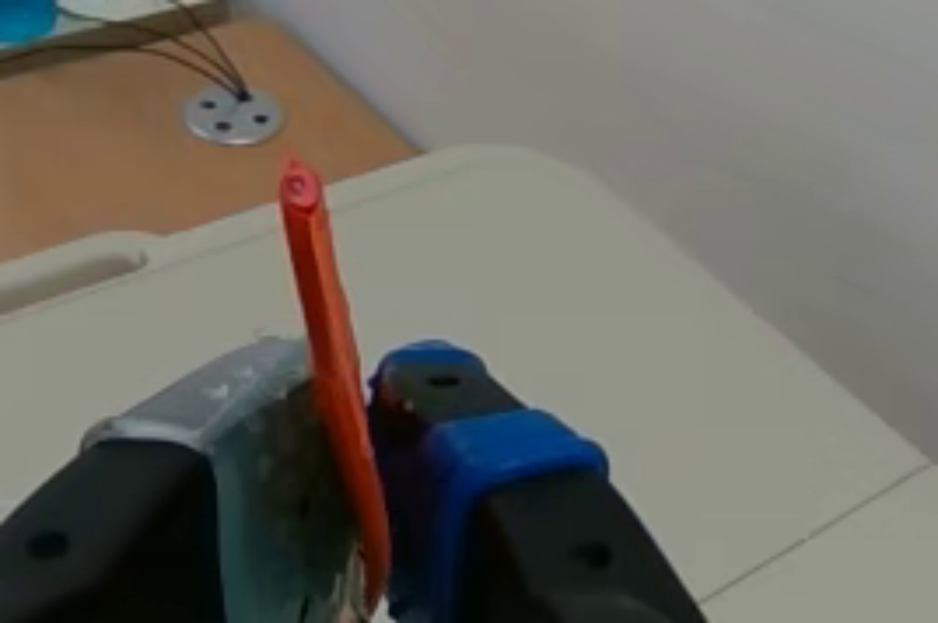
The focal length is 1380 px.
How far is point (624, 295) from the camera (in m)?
0.625
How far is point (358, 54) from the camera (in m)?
1.066
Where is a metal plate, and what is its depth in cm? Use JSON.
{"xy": [236, 124], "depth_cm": 104.3}
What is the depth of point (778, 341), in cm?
61.9
